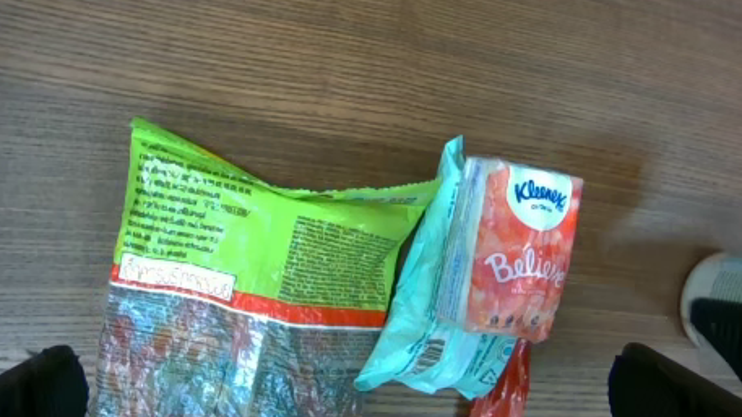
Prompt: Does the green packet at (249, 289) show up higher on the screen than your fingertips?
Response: Yes.

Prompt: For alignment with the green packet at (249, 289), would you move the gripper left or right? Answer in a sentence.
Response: That's left.

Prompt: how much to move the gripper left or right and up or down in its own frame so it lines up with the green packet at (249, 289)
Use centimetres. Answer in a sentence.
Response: Move the gripper 4.4 cm left and 7.0 cm down.

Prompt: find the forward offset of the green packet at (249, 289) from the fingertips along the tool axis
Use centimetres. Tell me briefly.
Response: About 11.7 cm.

